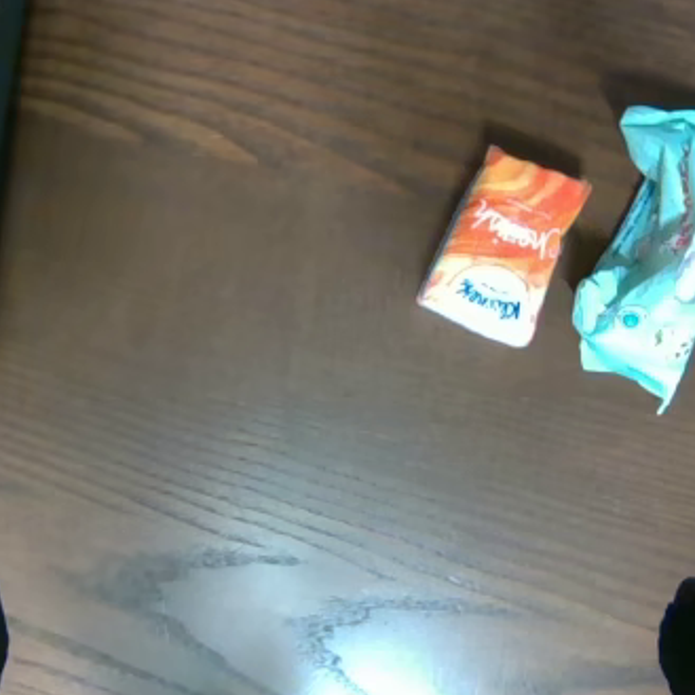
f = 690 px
the little orange packet_width = 0.046 meters
the little orange packet tip-to-tip length = 0.072 meters
depth to the little orange packet = 0.286 meters
